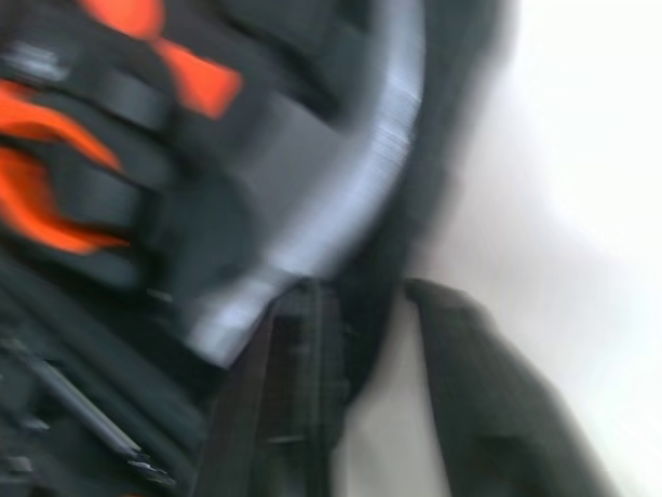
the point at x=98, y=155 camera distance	4.2 inches.
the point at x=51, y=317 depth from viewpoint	4.7 inches.
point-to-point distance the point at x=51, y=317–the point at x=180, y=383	1.9 inches.
